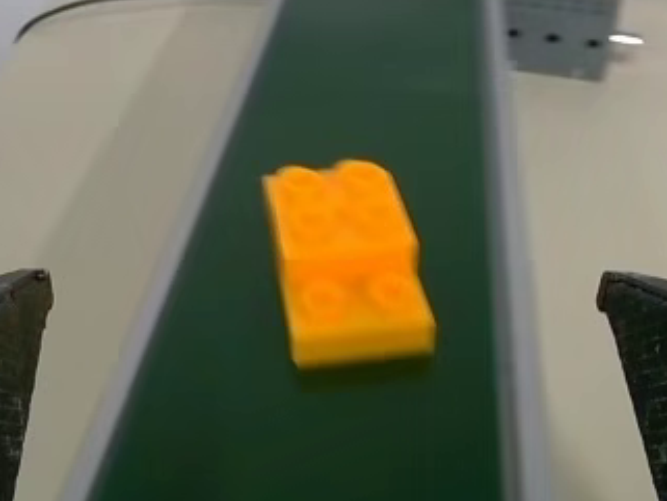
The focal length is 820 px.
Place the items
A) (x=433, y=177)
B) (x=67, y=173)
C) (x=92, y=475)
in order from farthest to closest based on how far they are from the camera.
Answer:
1. (x=67, y=173)
2. (x=433, y=177)
3. (x=92, y=475)

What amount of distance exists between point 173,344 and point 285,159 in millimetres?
78

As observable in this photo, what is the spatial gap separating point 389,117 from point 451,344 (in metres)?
0.100

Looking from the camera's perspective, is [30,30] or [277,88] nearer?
[277,88]

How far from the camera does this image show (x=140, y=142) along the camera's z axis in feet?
1.338

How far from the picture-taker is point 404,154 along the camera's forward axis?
24.3 cm

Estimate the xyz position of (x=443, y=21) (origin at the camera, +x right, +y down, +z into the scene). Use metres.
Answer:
(0.042, -0.088, 0.319)

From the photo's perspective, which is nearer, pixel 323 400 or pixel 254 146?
pixel 323 400

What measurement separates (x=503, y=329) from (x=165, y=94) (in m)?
0.303

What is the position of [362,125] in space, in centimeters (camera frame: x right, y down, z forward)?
(0.9, -3.9, 25.7)

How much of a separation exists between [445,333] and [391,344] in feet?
0.046

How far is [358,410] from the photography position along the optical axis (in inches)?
6.74

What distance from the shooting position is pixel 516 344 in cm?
18.6

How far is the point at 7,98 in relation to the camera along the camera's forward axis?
458mm

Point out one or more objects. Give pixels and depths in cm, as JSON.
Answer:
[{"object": "block", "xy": [350, 260], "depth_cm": 18.7}]

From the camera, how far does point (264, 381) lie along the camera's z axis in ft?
0.579

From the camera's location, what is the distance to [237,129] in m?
0.257

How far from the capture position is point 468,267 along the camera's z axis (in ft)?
0.668
